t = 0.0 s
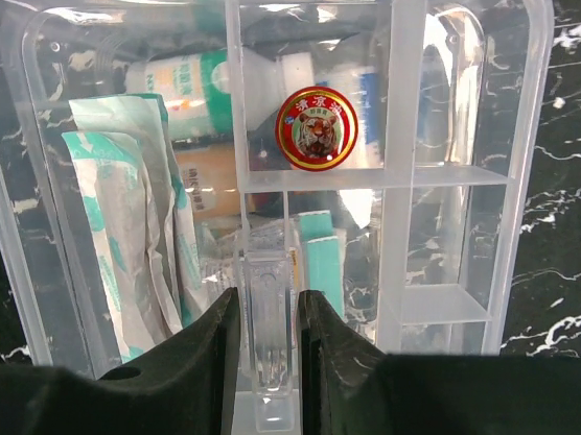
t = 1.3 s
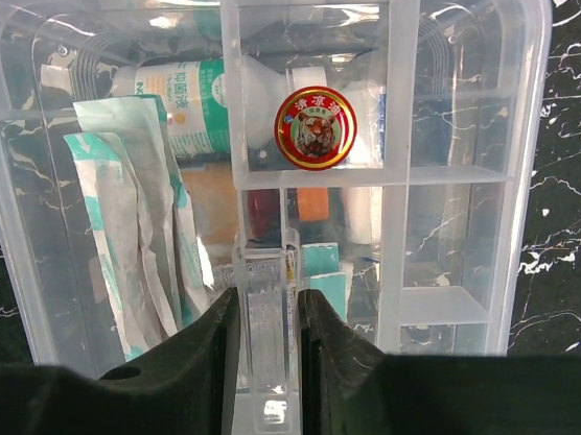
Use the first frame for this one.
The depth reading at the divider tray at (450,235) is 287 millimeters.
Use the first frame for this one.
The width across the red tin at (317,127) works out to 26 millimeters.
